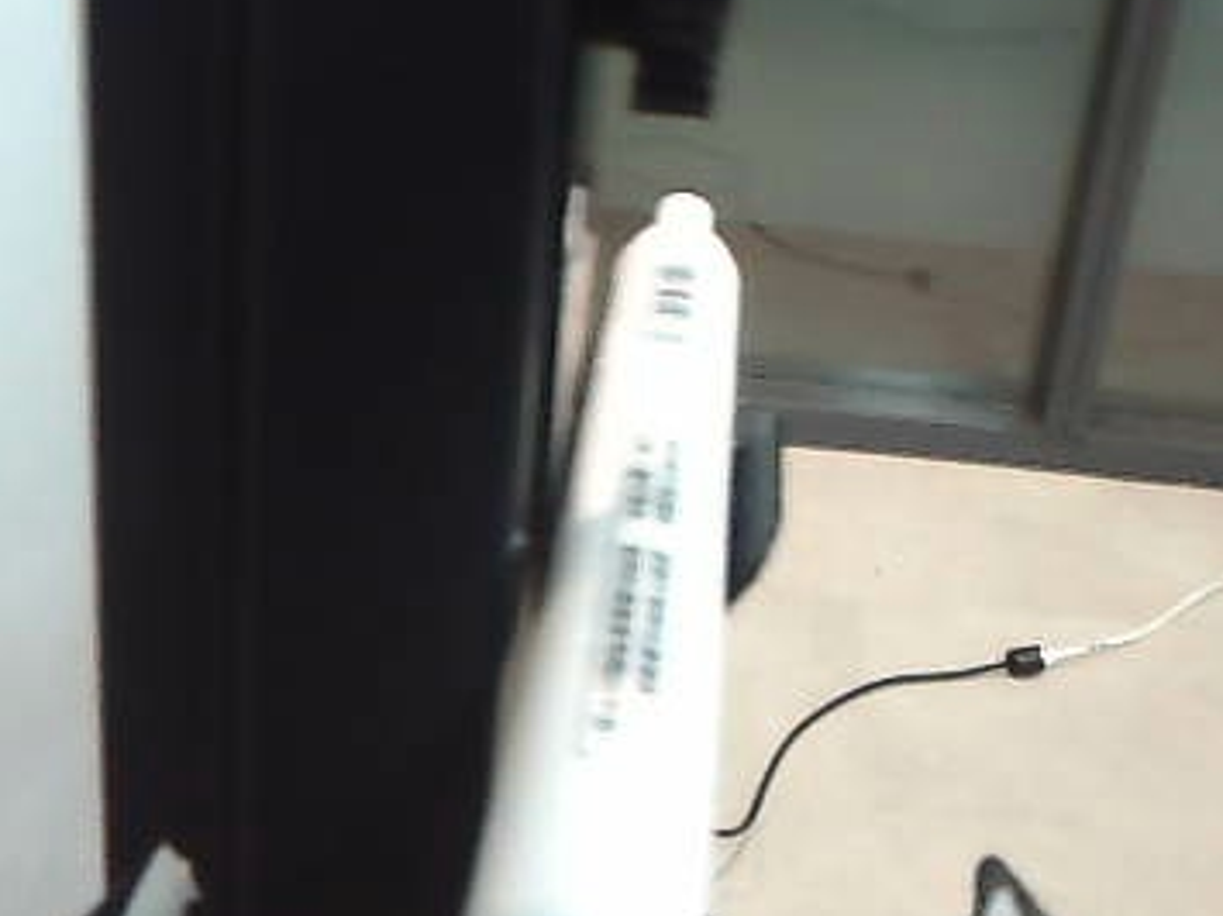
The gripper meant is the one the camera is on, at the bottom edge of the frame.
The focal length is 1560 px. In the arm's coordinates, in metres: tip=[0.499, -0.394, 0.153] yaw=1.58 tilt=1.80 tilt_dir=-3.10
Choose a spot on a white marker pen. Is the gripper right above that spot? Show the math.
White marker pen: pixel (611, 638)
Where the gripper would land: (583, 879)
Error right in the image: about -0.001 m
Error up in the image: about 0.018 m
Image right, in the arm's axes = (cos(yaw), sin(yaw)) = (cos(1.58), sin(1.58)) = (-0.009, 1.000)
Image up, in the arm's axes = (-sin(yaw), cos(yaw)) = (-1.000, -0.009)
Move = error right * image right + error up * image up = -0.001 * (-0.009, 1.000) + 0.018 * (-1.000, -0.009) = (-0.018, -0.001) m
Target = tip + move = (0.499, -0.394) + (-0.018, -0.001) = (0.481, -0.395) m
Length of the move = sqrt((-0.018)^2 + (-0.001)^2) = 0.018 m
Lined up (within 0.02 m)? 0.018 < 0.02, so yes
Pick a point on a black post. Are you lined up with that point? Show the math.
Black post: pixel (335, 242)
Where the gripper would land: (583, 879)
Error right in the image: about -0.023 m
Error up in the image: about 0.024 m
Image right, in the arm's axes = (cos(yaw), sin(yaw)) = (cos(1.58), sin(1.58)) = (-0.009, 1.000)
Image up, in the arm's axes = (-sin(yaw), cos(yaw)) = (-1.000, -0.009)
Move = error right * image right + error up * image up = -0.023 * (-0.009, 1.000) + 0.024 * (-1.000, -0.009) = (-0.024, -0.023) m
Target = tip + move = (0.499, -0.394) + (-0.024, -0.023) = (0.475, -0.417) m
Length of the move = sqrt((-0.024)^2 + (-0.023)^2) = 0.033 m
Lined up (within 0.02 m)? 0.033 >= 0.02, so no
